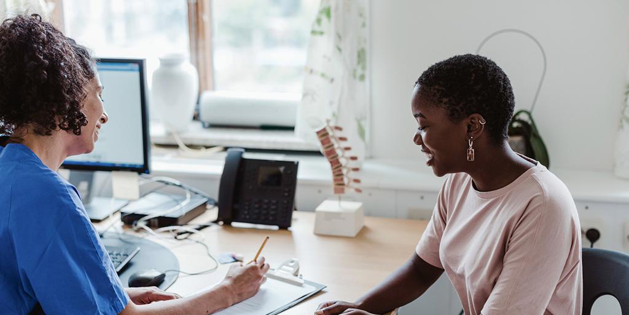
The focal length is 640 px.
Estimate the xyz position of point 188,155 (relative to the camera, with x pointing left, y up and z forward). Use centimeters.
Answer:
(49, 1, 249)

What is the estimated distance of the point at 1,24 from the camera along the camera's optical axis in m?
1.15

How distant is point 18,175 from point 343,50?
4.32ft

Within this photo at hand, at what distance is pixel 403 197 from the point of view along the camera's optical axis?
6.91 ft

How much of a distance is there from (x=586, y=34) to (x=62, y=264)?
1.77 m

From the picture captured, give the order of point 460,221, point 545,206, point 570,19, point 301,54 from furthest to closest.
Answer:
point 301,54, point 570,19, point 460,221, point 545,206

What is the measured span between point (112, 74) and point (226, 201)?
20.2 inches

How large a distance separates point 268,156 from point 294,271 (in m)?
0.58

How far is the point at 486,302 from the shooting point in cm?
125

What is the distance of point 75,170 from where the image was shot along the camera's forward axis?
209cm

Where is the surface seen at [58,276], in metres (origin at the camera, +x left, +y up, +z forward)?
(0.43, -0.20, 1.07)

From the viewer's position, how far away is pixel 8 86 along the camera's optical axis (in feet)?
3.66

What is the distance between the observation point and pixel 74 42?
4.11ft

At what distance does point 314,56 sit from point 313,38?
64 millimetres

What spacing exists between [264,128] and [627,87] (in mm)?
1332

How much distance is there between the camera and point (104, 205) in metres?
2.15

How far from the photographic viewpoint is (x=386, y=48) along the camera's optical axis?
2.31m

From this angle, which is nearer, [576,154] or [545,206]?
[545,206]

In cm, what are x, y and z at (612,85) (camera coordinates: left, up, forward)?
(-98, 24, 211)

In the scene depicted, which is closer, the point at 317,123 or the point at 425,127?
the point at 425,127

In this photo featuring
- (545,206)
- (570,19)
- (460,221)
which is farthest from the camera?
(570,19)

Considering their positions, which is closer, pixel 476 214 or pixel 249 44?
pixel 476 214

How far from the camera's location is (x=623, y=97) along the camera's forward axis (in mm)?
2092
